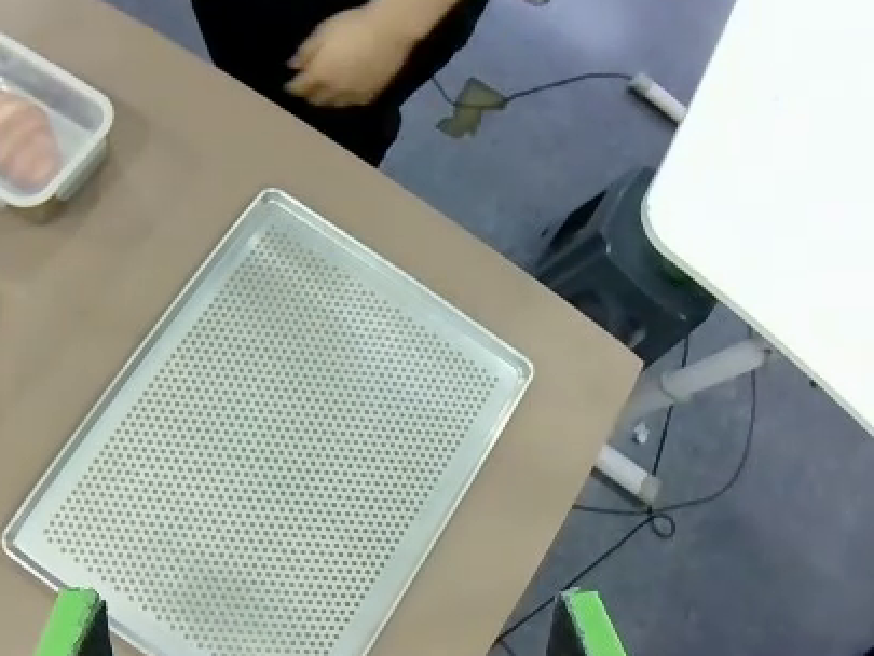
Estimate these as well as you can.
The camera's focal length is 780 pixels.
The span of the dull perforated metal tray @ (270, 469) from edge to edge is 31 cm.
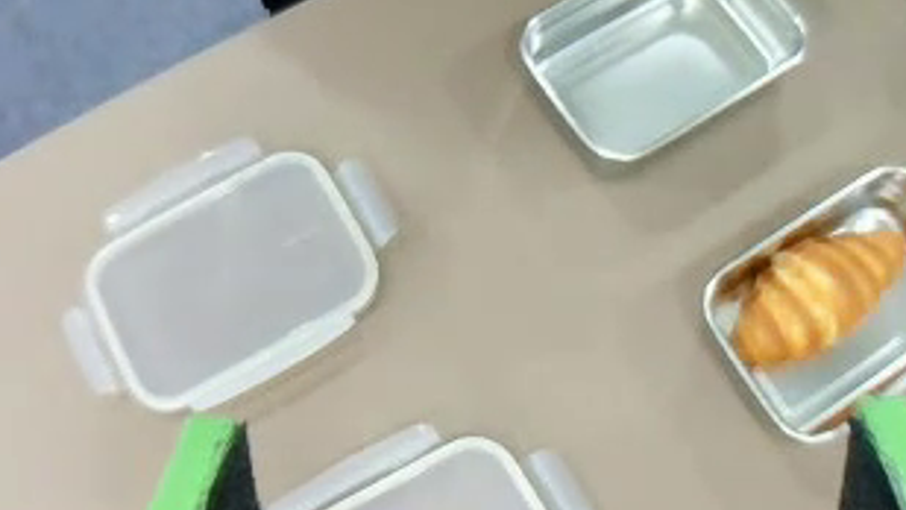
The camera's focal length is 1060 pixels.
The span of the croissant @ (816, 294) from edge to edge is 7 cm.
